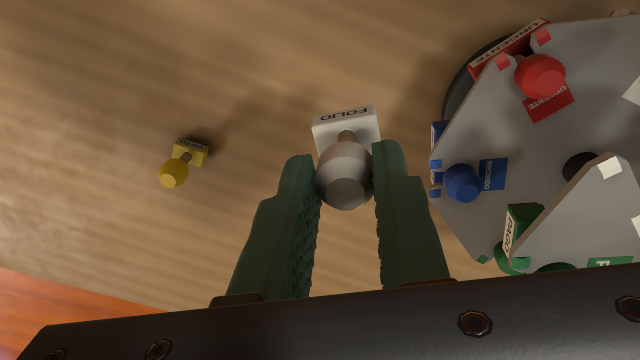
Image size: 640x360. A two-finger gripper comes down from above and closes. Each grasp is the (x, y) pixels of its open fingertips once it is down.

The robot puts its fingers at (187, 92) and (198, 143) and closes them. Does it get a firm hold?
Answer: No

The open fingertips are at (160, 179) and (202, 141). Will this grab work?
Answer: Yes

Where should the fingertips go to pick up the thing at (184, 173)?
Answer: [[161, 147], [202, 177]]

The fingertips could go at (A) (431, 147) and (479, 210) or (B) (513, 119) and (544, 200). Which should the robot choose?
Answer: A

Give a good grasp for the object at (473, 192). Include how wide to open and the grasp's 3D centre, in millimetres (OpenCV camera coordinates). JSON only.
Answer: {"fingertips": [[428, 191], [492, 164]], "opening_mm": 44, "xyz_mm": [94, -1, 261]}

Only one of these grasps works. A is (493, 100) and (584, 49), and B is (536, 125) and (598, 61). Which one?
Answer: A

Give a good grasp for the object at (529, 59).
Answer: [[505, 105], [564, 37]]

